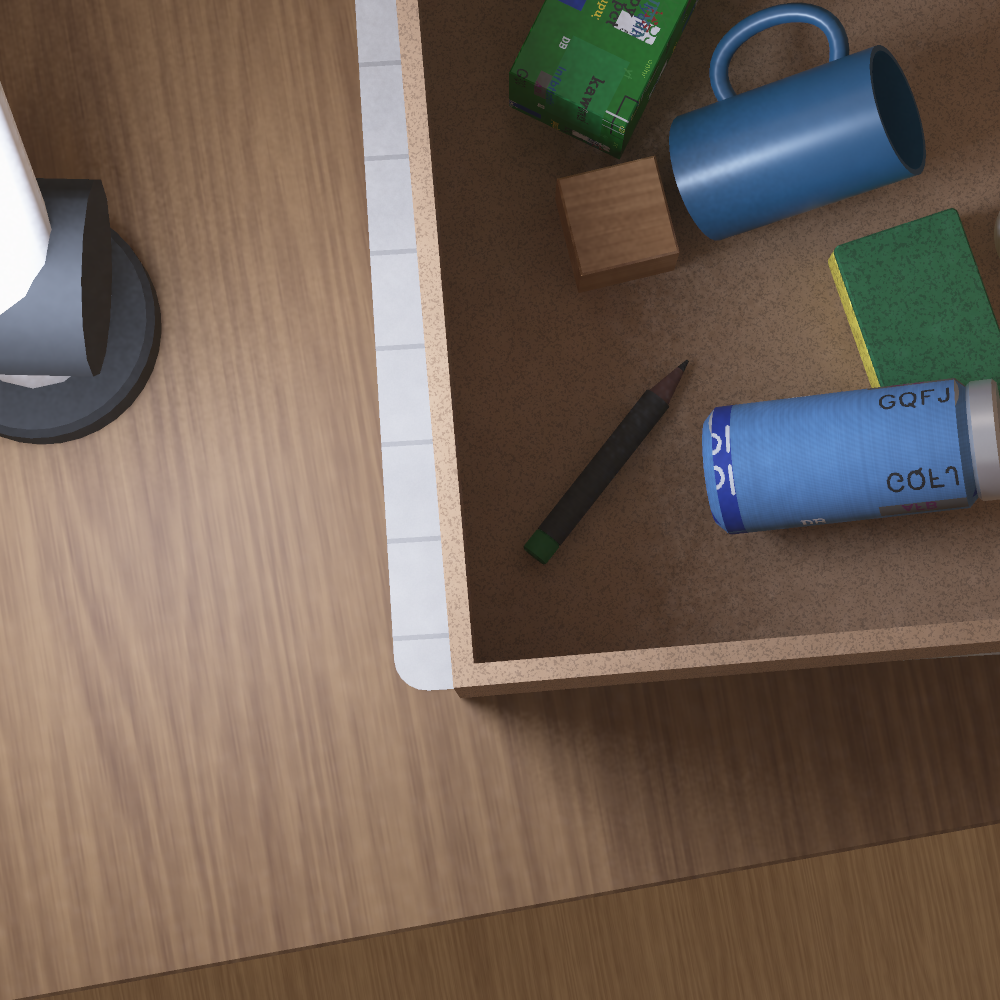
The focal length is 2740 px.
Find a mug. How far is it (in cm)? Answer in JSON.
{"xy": [795, 132], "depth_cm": 137.0}
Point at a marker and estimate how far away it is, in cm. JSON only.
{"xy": [603, 467], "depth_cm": 143.1}
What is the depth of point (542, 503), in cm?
144.4
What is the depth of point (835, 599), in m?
1.439
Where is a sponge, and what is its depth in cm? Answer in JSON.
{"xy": [918, 303], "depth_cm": 142.1}
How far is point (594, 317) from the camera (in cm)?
145.4
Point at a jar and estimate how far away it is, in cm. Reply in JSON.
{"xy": [852, 455], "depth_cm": 135.6}
